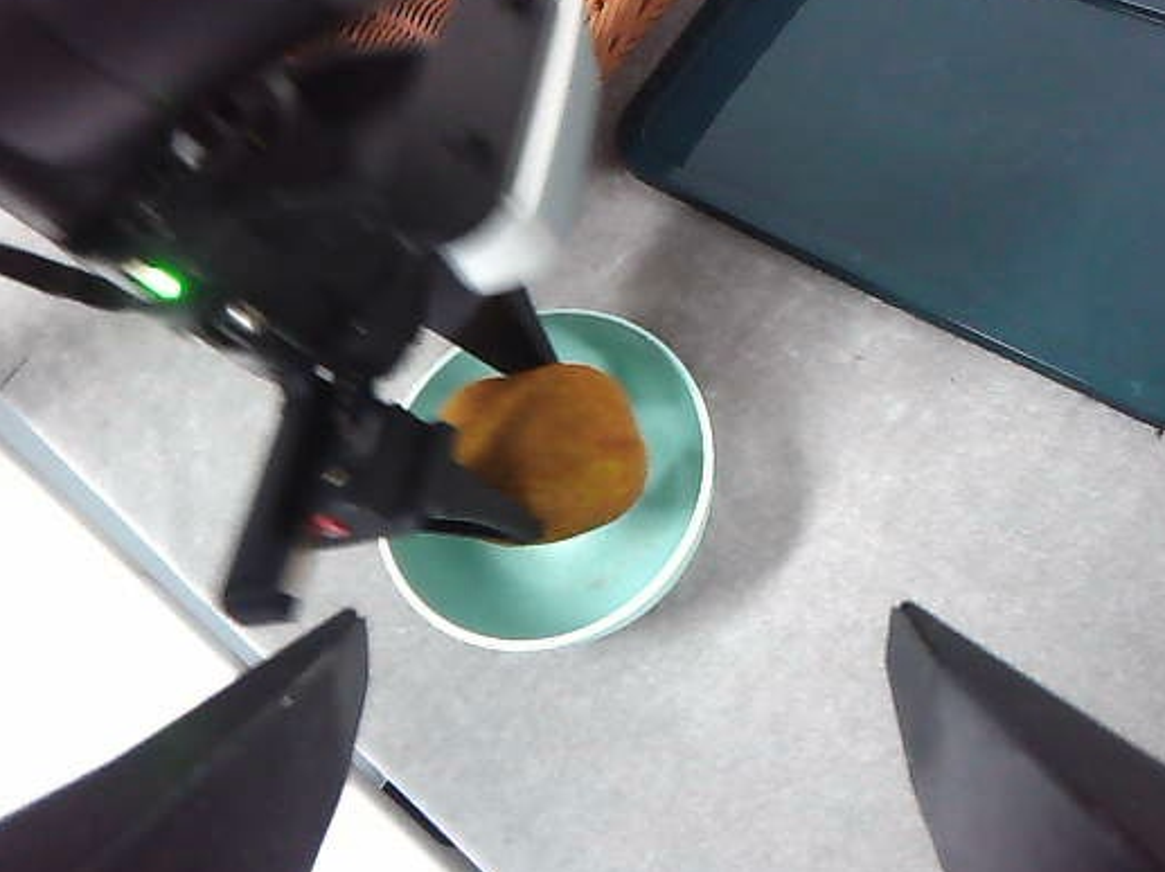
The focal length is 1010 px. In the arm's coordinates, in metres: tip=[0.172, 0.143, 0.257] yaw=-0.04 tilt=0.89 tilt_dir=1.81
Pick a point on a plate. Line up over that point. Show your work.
Plate: at (970, 154)
Spot straight below the gripper: (853, 814)
Error right in the picture ≈ 0.068 m
Error up in the picture ≈ 0.238 m
Picture right, in the arm's axes = (cos(yaw), sin(yaw)) = (cos(-0.04), sin(-0.04)) = (0.999, -0.040)
Picture up, in the arm's axes = (-sin(yaw), cos(yaw)) = (0.040, 0.999)
Move = error right · picture right + error up · picture up = 0.068 · (0.999, -0.040) + 0.238 · (0.040, 0.999) = (0.077, 0.235) m
Goal = tip + move = (0.172, 0.143) + (0.077, 0.235) = (0.249, 0.378) m
Length of the move = √(0.077² + 0.235²) = 0.247 m
Lined up before moving (within 0.02 m)? 0.247 ≥ 0.02, so no
